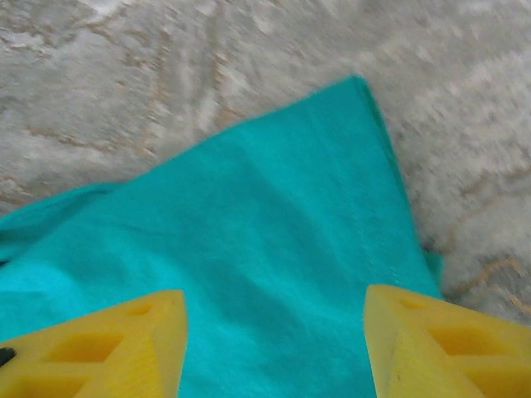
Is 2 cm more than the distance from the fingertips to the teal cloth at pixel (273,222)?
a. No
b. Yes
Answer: a.
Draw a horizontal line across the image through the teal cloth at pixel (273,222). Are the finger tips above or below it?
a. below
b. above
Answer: a.
